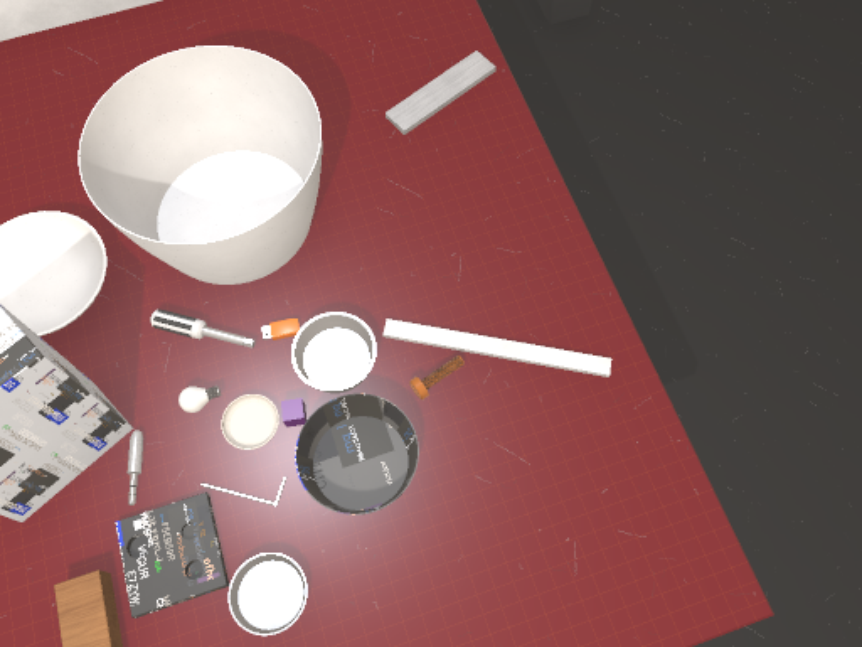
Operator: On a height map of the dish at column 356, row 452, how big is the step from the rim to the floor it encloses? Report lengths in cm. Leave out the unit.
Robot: 4
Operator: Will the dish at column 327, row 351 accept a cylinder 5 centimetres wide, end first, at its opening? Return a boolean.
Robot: True
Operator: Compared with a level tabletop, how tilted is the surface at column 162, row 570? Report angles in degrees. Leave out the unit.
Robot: 0
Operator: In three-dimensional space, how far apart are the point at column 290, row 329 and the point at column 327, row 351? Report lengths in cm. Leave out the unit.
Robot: 5
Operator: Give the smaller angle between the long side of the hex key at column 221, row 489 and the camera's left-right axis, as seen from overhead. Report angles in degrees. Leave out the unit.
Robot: 15
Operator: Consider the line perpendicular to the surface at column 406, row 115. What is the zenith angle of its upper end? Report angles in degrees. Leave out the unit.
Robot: 1
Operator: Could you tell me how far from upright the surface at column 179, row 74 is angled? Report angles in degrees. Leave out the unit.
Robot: 9
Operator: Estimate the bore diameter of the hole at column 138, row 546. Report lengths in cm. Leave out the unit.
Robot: 2
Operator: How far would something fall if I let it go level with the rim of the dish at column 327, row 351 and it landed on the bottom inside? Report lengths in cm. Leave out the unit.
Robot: 2
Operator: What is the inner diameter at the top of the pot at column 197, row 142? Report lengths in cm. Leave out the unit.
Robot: 23
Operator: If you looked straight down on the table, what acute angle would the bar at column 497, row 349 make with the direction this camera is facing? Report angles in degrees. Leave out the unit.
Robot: 77
